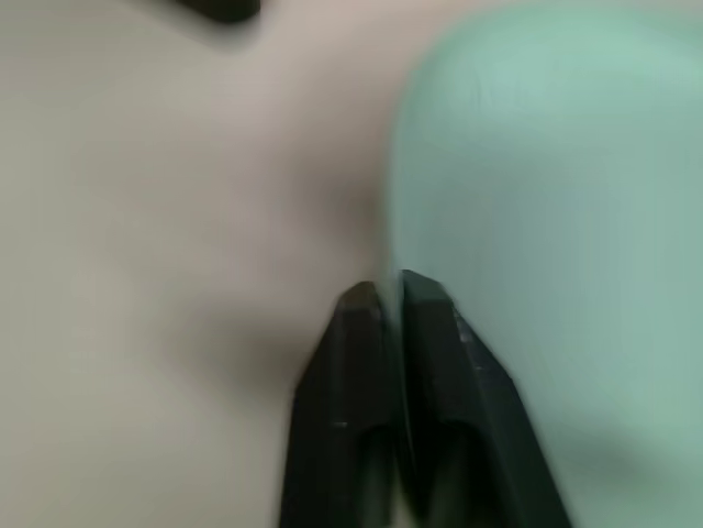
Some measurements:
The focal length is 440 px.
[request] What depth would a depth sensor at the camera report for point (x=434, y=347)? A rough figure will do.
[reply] 7 centimeters
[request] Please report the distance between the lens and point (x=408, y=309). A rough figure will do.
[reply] 8 centimeters
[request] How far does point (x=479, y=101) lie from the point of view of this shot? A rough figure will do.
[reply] 12 centimeters
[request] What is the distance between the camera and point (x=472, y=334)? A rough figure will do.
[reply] 7 centimeters
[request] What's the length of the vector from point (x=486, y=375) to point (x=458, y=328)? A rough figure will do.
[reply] 1 centimeter
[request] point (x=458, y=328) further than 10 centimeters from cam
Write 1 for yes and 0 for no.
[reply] 0
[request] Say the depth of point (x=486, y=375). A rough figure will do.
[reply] 7 centimeters
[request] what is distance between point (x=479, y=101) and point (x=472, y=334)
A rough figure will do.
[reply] 8 centimeters
